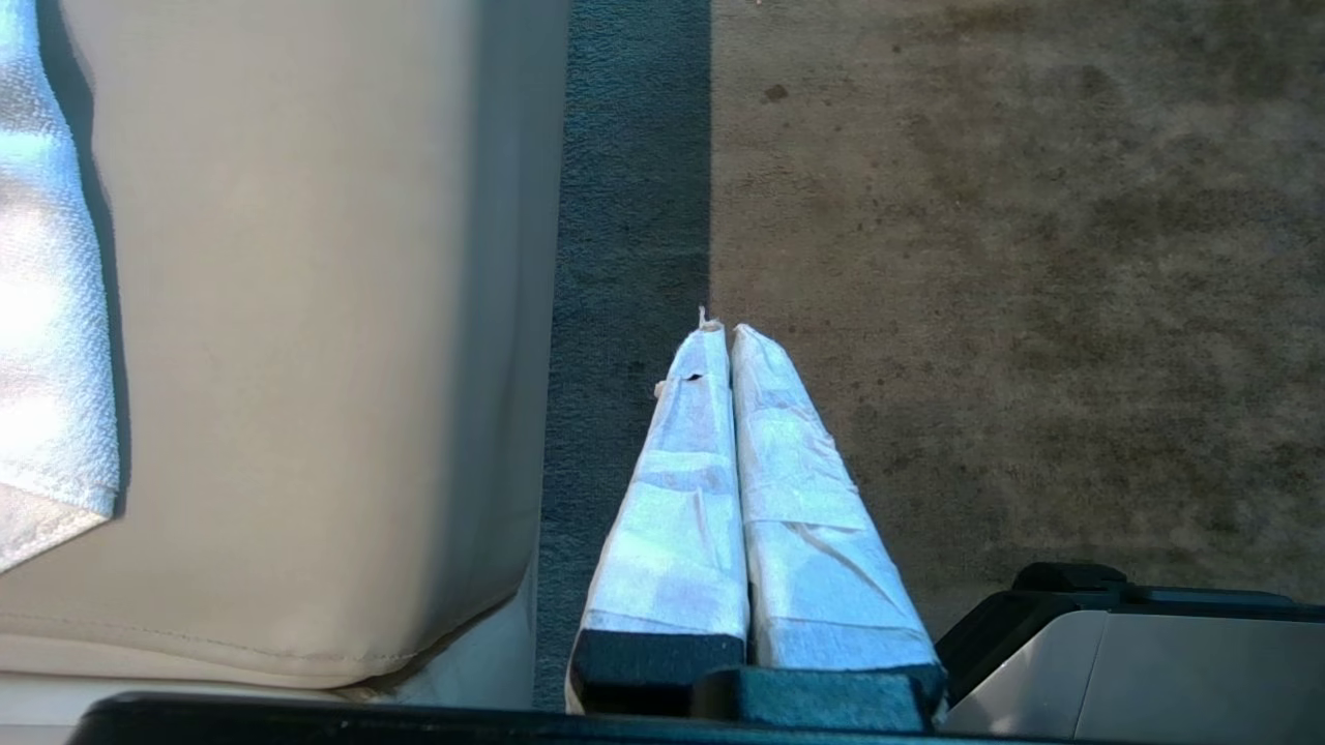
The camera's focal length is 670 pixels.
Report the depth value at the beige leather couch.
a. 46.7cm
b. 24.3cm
b
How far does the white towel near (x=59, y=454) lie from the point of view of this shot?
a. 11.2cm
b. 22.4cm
b
